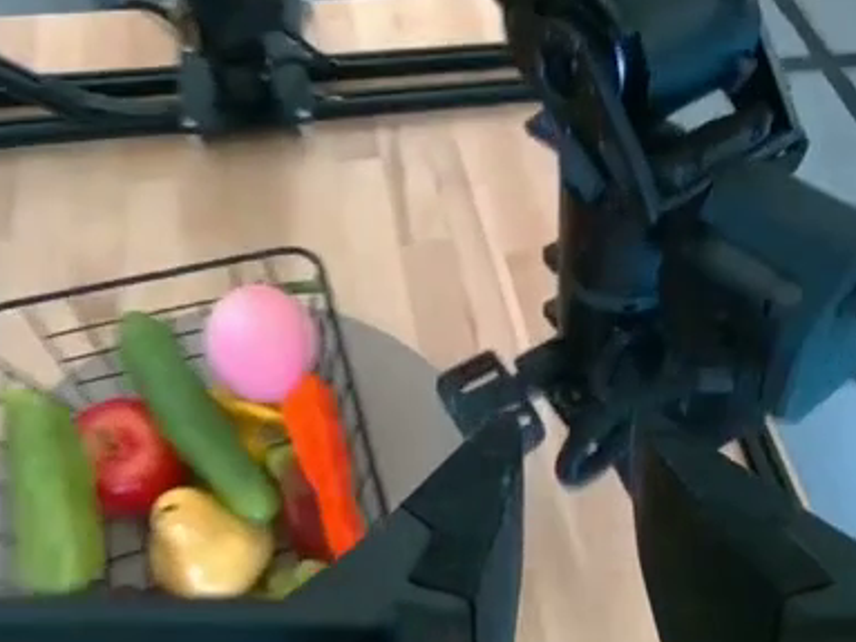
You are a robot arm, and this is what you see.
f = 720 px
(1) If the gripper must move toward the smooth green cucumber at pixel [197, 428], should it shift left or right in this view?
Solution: left
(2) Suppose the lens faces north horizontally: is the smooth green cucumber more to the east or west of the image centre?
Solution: west
